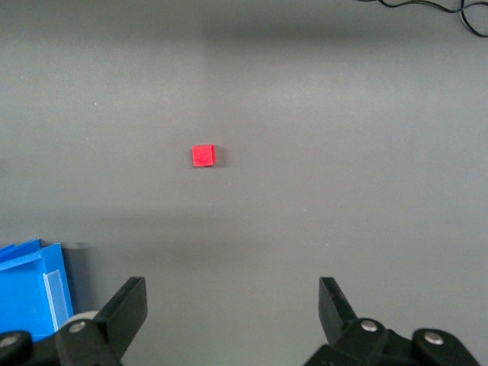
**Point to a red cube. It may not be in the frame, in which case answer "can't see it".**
[203, 156]

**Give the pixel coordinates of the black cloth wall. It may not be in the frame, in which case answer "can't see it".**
can't see it

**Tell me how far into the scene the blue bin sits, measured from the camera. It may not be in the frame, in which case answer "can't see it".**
24.9 inches

